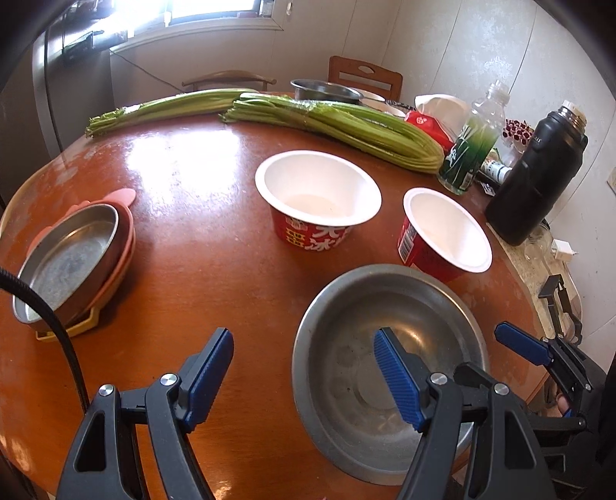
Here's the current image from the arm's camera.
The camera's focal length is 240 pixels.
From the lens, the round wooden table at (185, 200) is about 22.7 cm away.
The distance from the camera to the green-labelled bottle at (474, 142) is 26.7 cm.
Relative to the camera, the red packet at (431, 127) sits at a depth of 34.9 cm.
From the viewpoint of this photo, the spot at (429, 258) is 18.6 cm away.
